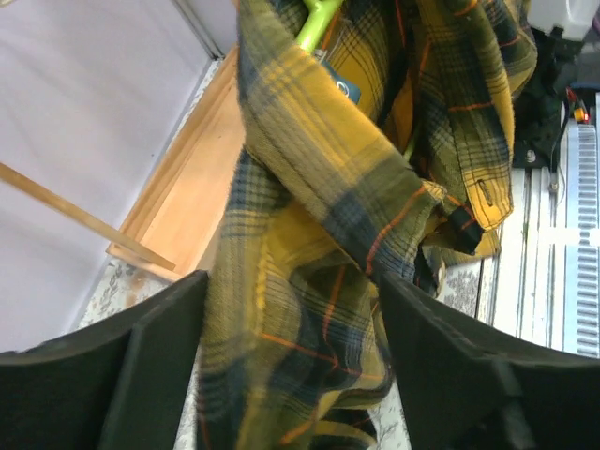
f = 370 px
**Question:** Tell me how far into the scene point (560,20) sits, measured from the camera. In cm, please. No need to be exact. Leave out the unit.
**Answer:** 40

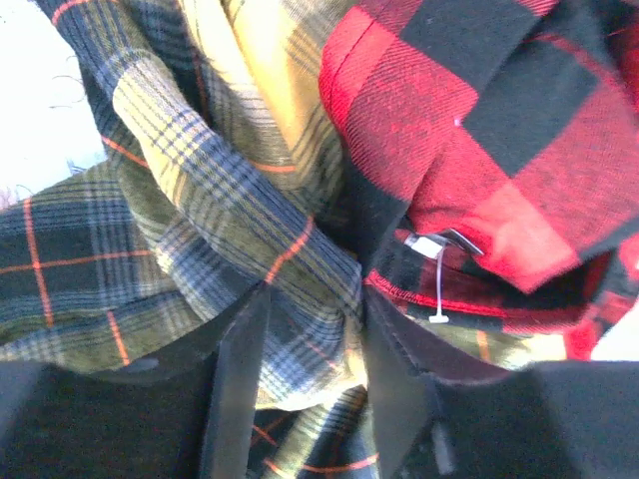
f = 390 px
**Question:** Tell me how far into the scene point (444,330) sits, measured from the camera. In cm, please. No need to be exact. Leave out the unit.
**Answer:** 18

